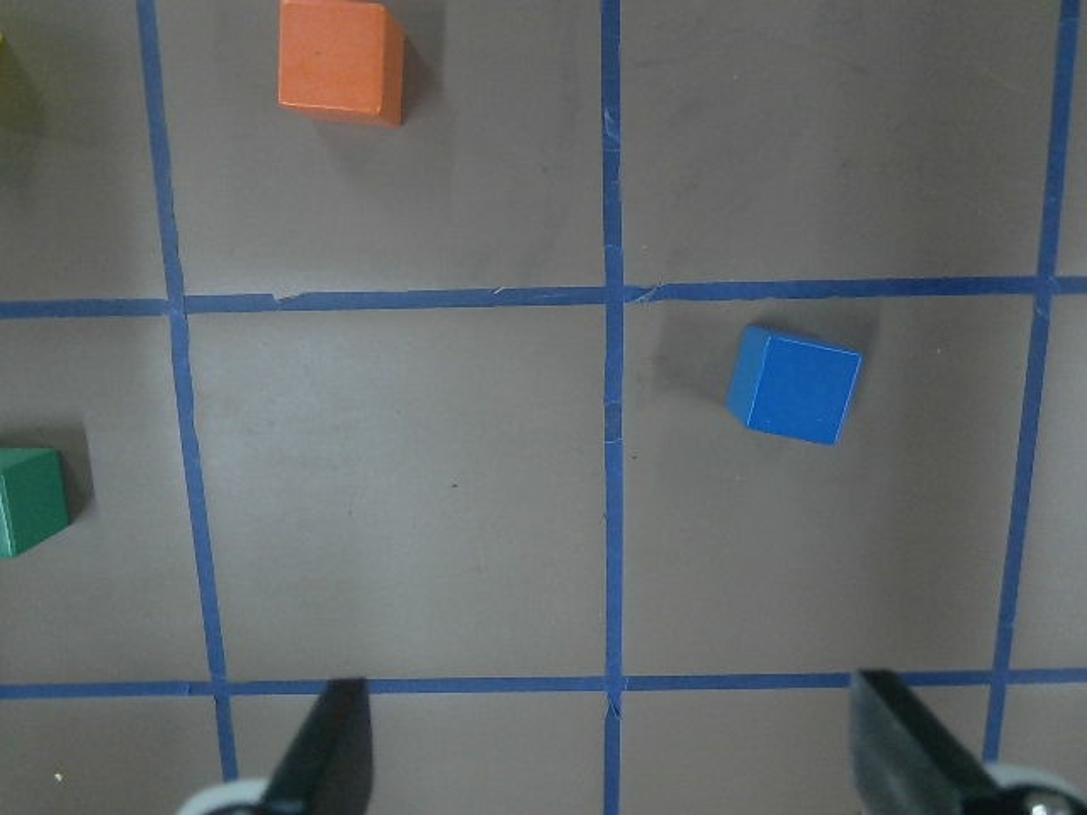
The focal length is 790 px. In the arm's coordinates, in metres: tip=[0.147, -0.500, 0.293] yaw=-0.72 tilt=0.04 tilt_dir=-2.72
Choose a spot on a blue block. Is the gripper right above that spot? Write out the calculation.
Blue block: pixel (794, 382)
Going straight down, the gripper lands at: (576, 434)
Gap right in the picture ≈ 0.109 m
Gap up in the picture ≈ 0.033 m
Picture right, in the arm's axes = (cos(yaw), sin(yaw)) = (cos(-0.72), sin(-0.72)) = (0.752, -0.659)
Picture up, in the arm's axes = (-sin(yaw), cos(yaw)) = (0.659, 0.752)
Move = gap right × picture right + gap up × picture up = 0.109 × (0.752, -0.659) + 0.033 × (0.659, 0.752) = (0.104, -0.047) m
Goal = tip + move = (0.147, -0.500) + (0.104, -0.047) = (0.251, -0.547) m
Distance to move = √(0.104² + (-0.047)²) = 0.114 m
Lined up (within 0.02 m)? 0.114 ≥ 0.02, so no
